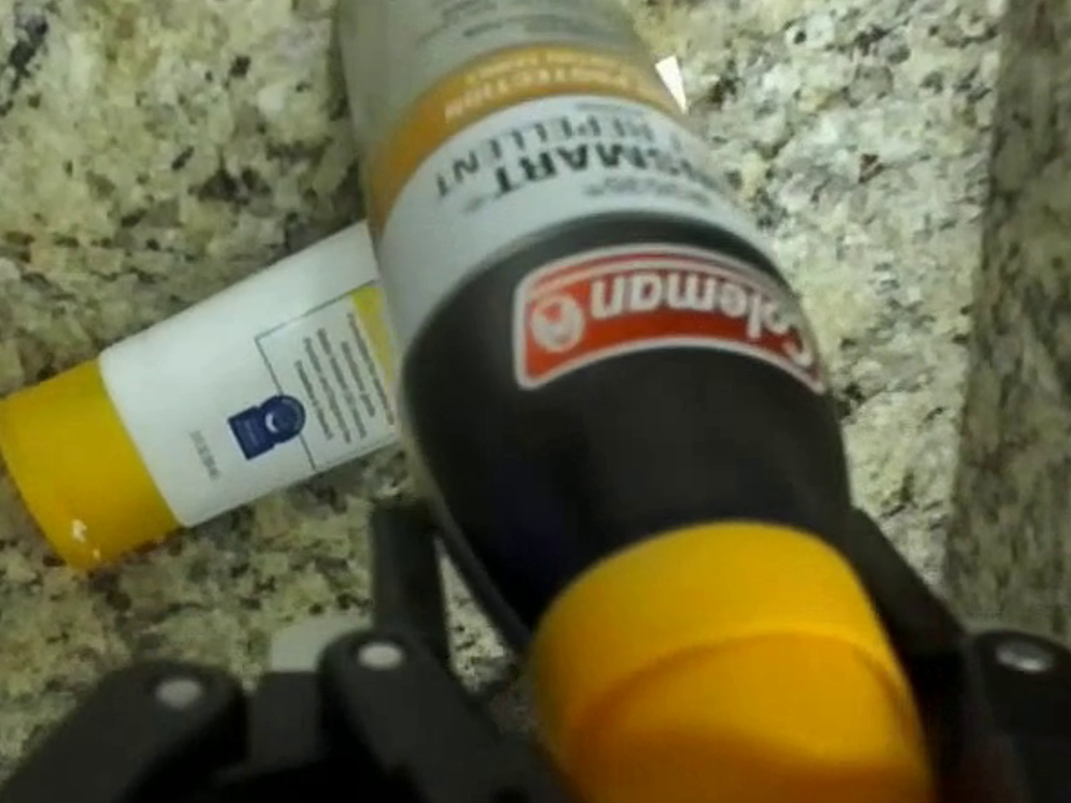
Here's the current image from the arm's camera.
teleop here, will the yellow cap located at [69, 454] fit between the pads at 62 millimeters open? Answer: yes
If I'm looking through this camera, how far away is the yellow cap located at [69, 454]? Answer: roughly 268 millimeters
